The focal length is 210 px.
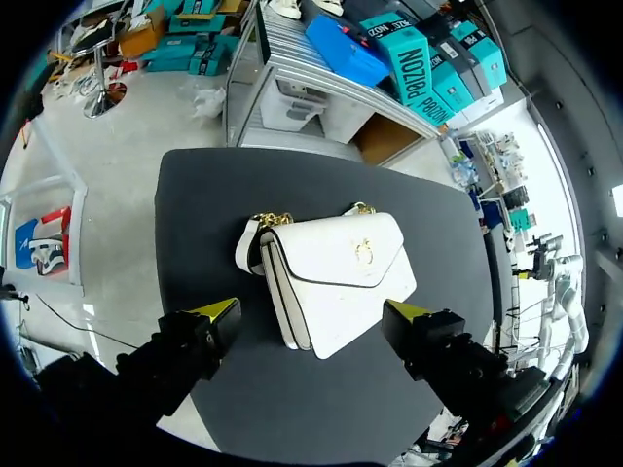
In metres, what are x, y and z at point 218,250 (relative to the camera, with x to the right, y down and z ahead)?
(-0.100, 0.020, 0.206)

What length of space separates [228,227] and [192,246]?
0.154 feet

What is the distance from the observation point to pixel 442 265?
0.44 meters

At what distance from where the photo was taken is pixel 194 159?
216 millimetres

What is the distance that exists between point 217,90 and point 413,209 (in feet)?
4.03

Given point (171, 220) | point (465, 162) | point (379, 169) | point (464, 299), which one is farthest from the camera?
point (465, 162)

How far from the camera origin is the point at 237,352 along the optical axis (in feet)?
0.60

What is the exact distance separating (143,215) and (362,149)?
1447 mm

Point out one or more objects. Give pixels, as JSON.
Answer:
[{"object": "bag", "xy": [336, 277]}]

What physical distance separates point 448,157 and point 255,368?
14.812ft

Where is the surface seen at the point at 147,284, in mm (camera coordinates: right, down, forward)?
(-684, 222, 639)

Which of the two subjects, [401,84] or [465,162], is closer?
[401,84]

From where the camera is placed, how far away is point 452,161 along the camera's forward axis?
3232mm

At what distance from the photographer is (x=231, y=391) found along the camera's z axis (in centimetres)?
16.4

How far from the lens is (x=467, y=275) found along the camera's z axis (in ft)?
1.76

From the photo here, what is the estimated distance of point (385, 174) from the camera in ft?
1.33

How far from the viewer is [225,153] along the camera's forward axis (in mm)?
239

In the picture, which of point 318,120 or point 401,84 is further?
point 318,120
